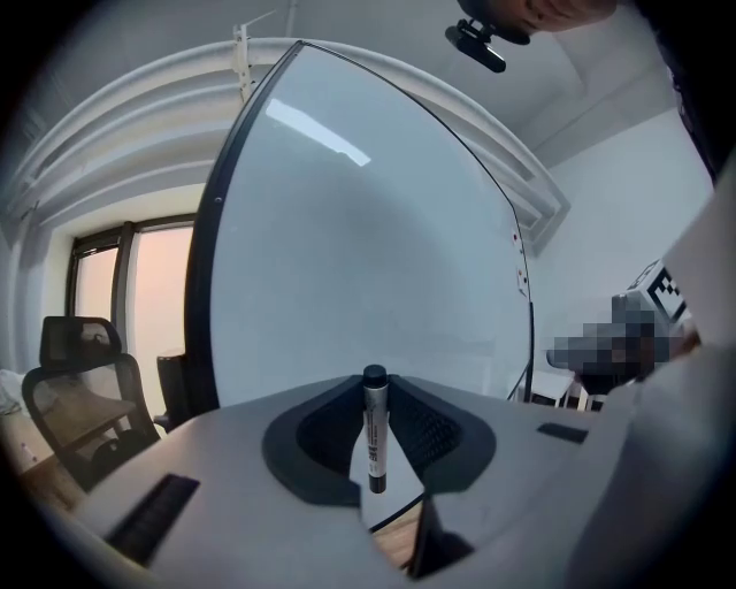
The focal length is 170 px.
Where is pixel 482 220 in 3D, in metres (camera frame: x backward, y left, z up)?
(-0.406, -0.302, 0.198)

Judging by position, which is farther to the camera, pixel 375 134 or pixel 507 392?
pixel 507 392

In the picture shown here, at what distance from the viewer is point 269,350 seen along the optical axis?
0.388ft

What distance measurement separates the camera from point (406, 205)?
0.22 metres

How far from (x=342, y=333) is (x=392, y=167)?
9.28 inches

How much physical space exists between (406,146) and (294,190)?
23.7 centimetres

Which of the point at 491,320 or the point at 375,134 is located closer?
the point at 375,134

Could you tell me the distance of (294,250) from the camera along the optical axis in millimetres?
137

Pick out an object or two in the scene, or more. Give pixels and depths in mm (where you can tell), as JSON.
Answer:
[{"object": "whiteboard", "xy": [368, 230], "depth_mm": 183}, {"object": "marker", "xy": [375, 427], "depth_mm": 101}, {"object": "window", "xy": [128, 287]}, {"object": "office chair", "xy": [82, 392]}]

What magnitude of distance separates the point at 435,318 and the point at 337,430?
0.20m

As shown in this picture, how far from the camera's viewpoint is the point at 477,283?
332 mm

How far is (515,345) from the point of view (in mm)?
514

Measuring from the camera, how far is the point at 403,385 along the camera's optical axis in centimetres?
8.8

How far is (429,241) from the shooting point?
244 millimetres

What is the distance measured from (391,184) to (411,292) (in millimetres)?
148

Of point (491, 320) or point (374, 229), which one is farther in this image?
point (491, 320)

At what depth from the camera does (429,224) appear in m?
0.25

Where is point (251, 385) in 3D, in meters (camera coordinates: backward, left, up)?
(-0.107, 0.091, -0.071)
